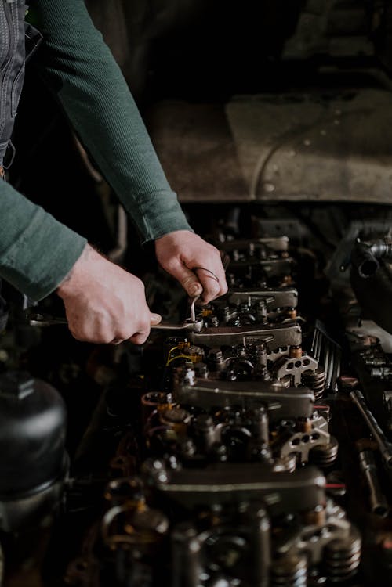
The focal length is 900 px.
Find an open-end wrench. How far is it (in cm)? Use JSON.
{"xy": [162, 325], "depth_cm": 102.9}
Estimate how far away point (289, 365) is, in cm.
101.5
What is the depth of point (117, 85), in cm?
116.9
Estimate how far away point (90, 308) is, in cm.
92.3
